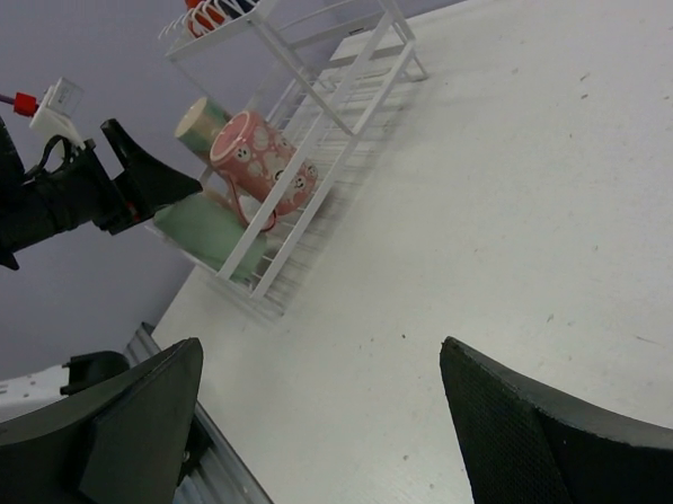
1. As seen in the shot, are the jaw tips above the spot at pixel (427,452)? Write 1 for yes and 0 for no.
1.
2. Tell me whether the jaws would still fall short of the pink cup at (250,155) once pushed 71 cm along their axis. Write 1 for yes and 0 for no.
0
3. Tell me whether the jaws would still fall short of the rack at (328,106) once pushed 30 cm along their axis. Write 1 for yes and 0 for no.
1
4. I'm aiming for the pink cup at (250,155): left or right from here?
To line up with the pink cup at (250,155), the gripper must shift left.
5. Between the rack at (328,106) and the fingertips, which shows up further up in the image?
The rack at (328,106) is further up in the image.
